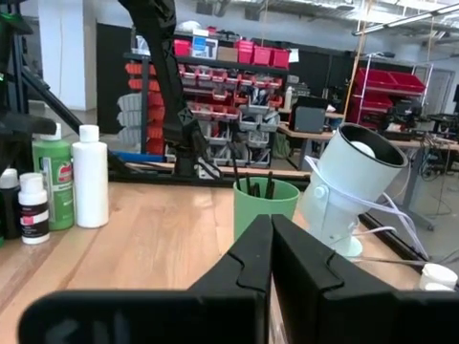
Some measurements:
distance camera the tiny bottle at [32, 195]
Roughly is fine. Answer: That's 42 cm.
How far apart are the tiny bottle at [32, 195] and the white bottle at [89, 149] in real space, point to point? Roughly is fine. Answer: Best guess: 10 cm.
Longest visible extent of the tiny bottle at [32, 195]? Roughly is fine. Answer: I'd put the tiny bottle at [32, 195] at 10 cm.
